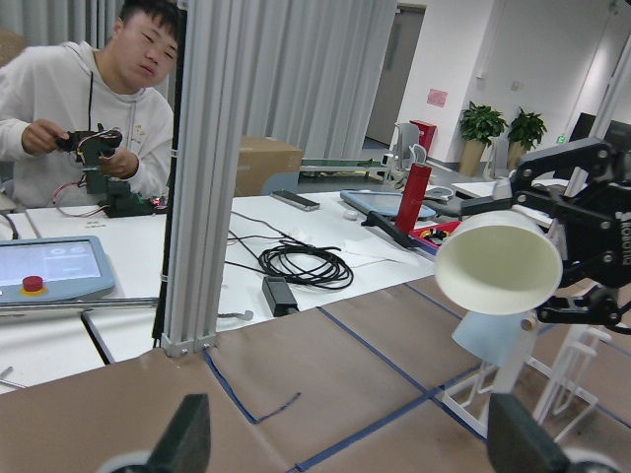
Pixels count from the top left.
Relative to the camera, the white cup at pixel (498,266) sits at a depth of 37.5 centimetres.
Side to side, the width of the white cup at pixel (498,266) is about 8.9 centimetres.
